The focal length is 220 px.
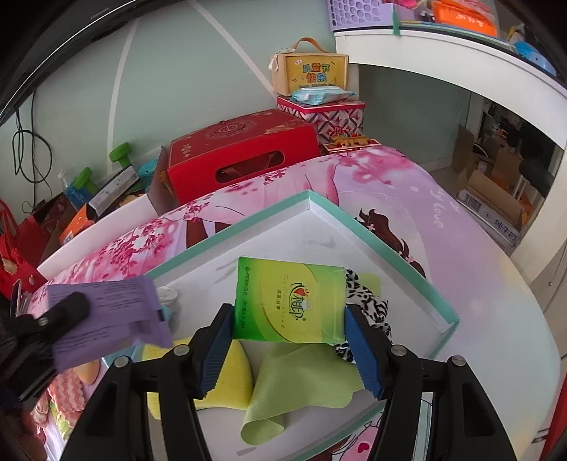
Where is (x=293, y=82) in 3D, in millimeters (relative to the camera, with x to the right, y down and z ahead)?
(18, -462, 468)

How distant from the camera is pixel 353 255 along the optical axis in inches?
9.19

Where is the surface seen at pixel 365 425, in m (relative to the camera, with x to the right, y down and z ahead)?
(0.063, 0.140, 0.123)

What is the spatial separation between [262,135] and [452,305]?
0.445 metres

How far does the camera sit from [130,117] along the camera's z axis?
42.2 cm

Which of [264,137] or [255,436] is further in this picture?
[264,137]

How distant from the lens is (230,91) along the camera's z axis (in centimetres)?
50.7

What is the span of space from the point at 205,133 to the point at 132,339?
538 mm

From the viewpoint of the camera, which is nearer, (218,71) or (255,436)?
(255,436)

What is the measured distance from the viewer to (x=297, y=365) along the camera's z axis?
0.143 m

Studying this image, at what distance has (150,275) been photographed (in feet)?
0.724

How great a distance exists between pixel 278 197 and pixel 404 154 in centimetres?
100.4

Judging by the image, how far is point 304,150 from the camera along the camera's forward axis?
45.6 cm

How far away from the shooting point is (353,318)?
10.1 cm

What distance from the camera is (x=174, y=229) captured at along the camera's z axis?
305mm

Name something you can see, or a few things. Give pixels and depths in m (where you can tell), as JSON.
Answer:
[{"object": "white desk", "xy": [461, 60]}, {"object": "red box", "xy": [241, 153], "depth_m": 0.413}, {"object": "black-and-white scrunchie", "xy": [368, 305], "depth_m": 0.145}, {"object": "green cloth", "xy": [294, 382], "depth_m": 0.134}, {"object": "green tissue pack", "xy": [288, 301], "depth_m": 0.114}, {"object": "yellow sponge", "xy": [230, 382], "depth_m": 0.135}]

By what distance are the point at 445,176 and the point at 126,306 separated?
1.623 meters

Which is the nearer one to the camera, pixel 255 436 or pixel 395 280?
pixel 255 436
